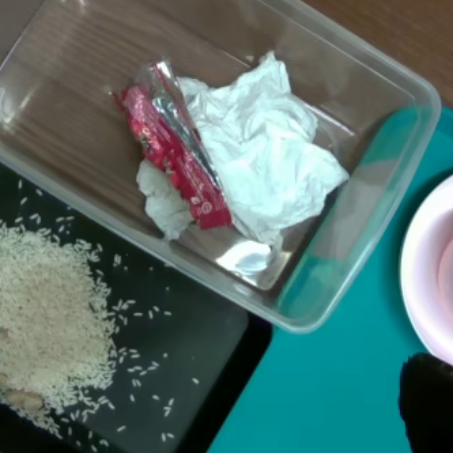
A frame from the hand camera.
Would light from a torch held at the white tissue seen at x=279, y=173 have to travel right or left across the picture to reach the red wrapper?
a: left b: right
a: left
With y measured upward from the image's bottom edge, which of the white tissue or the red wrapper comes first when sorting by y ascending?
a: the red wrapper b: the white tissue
b: the white tissue
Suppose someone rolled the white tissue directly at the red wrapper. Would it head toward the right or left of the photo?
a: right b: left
b: left
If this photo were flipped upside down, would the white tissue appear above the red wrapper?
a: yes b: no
a: yes
